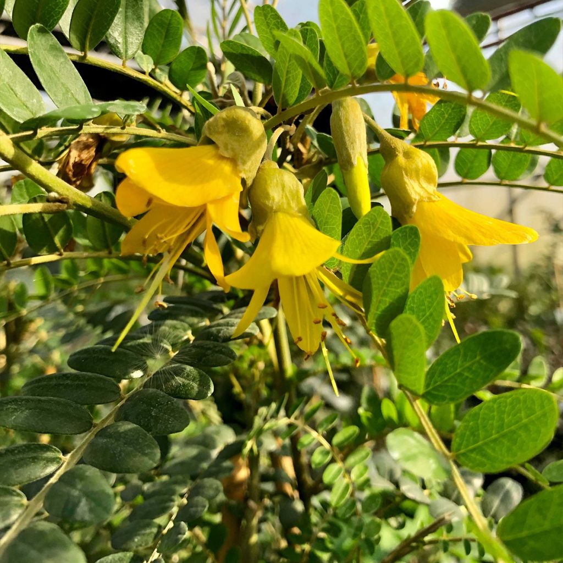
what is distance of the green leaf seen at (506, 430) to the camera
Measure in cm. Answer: Around 13 cm.
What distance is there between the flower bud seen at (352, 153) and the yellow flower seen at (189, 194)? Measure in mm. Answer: I'd say 39 mm.
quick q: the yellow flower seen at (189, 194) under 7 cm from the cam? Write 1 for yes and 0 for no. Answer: 0
